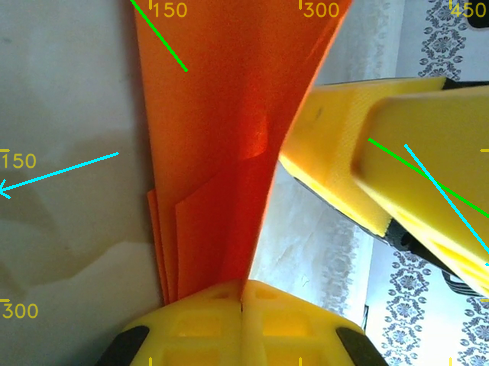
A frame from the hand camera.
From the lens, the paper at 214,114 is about 7 cm away.
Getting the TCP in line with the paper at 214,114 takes 1 cm to the left and 6 cm up.
